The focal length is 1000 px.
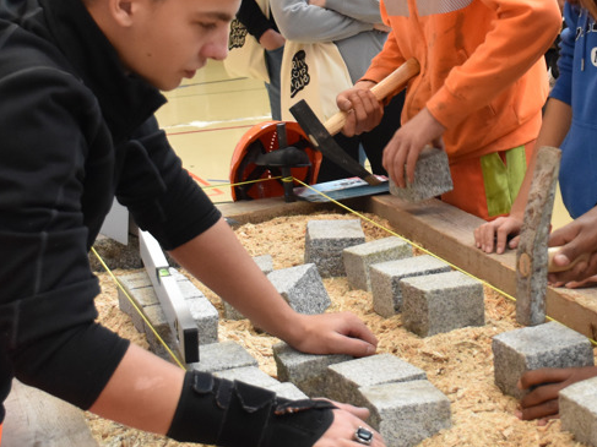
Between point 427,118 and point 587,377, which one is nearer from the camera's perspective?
point 587,377

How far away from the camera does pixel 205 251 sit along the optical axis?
71.5 inches

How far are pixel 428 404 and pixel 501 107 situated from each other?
121 cm

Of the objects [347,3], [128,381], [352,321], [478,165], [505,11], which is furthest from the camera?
[347,3]

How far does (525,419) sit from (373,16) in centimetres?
229

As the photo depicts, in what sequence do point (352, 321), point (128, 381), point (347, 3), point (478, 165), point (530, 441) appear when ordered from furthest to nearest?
point (347, 3) > point (478, 165) > point (352, 321) > point (530, 441) > point (128, 381)

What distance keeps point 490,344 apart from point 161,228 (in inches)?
26.5

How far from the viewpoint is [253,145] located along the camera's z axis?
3144mm

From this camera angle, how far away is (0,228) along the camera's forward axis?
3.84ft

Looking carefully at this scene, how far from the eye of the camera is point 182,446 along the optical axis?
1.69 metres

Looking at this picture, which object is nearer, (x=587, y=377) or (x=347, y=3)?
(x=587, y=377)

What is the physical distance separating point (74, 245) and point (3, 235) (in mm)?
85

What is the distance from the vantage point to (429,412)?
1620 millimetres

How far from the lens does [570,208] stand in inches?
97.9

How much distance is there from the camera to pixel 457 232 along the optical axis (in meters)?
2.46

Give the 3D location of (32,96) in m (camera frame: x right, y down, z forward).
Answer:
(-0.31, -0.15, 1.19)

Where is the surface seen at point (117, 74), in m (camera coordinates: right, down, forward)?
(-0.24, -0.20, 1.34)

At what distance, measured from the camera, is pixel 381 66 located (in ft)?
9.41

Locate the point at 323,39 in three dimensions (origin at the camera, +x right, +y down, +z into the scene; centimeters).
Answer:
(9, -69, 371)

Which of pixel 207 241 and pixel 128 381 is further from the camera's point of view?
pixel 207 241

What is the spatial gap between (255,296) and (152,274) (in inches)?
13.4

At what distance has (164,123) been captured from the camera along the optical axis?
9.62 m

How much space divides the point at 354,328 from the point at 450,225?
73cm
